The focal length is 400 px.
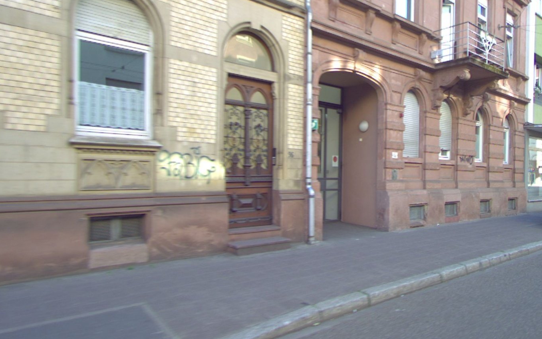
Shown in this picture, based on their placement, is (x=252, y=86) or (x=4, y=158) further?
(x=252, y=86)

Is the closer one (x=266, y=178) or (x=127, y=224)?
(x=127, y=224)

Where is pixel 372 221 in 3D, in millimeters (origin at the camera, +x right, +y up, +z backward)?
(2677, -1315, -10274)

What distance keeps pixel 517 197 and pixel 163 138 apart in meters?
13.8

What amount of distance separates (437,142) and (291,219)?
5.86m

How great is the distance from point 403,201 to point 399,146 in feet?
4.49

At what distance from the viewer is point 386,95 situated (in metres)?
9.83

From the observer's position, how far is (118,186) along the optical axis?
6025mm

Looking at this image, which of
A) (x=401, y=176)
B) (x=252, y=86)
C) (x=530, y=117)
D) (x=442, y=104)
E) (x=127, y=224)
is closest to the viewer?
(x=127, y=224)

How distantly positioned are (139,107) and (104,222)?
1.81 meters

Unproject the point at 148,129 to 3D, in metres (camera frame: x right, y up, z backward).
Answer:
(-1.95, 0.62, -6.53)

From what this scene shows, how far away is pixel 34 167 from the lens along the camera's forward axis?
17.7 feet

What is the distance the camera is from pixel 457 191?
11.6 metres

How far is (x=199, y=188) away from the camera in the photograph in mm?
6775

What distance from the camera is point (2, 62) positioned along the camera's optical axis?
204 inches

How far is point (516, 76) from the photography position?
14457 mm

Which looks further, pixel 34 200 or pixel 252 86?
pixel 252 86

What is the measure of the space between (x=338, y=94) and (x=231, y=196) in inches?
211

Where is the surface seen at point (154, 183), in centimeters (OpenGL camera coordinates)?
(-180, -21, -637)

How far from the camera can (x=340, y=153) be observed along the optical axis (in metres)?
11.0

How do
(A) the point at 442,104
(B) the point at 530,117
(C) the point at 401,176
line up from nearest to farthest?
1. (C) the point at 401,176
2. (A) the point at 442,104
3. (B) the point at 530,117

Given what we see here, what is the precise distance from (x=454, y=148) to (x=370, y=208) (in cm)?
393

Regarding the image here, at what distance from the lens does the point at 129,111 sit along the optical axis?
253 inches
